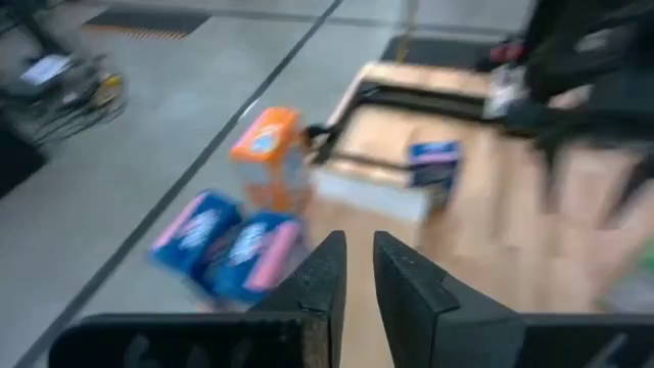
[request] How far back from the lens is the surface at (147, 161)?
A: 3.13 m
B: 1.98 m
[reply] B
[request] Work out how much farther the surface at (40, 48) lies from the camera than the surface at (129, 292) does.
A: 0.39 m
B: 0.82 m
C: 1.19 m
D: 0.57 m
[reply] C
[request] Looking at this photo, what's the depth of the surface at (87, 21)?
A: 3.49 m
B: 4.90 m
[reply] A
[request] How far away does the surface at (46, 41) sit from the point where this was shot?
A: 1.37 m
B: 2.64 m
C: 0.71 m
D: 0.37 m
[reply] B
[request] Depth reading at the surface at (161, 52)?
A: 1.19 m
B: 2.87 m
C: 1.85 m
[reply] B
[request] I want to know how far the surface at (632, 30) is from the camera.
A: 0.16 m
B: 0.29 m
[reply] B
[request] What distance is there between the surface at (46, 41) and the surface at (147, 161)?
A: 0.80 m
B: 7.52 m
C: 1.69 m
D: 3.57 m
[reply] C
